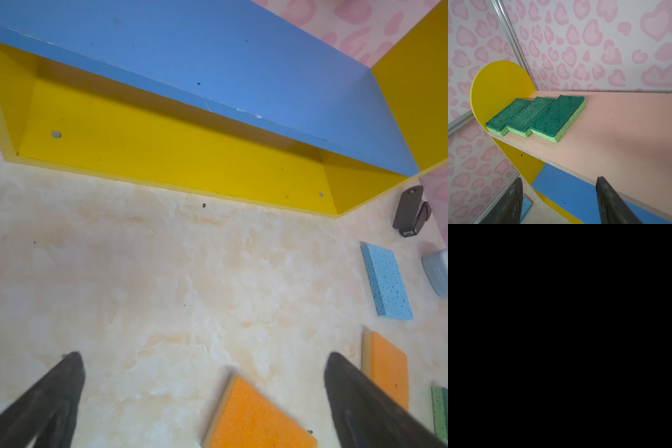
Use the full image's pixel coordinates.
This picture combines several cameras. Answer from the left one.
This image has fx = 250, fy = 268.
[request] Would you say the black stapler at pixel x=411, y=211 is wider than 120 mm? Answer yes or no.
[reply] No.
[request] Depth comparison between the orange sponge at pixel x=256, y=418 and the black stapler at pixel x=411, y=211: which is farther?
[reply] black stapler
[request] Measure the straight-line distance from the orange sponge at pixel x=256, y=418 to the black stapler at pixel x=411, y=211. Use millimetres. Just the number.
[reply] 537
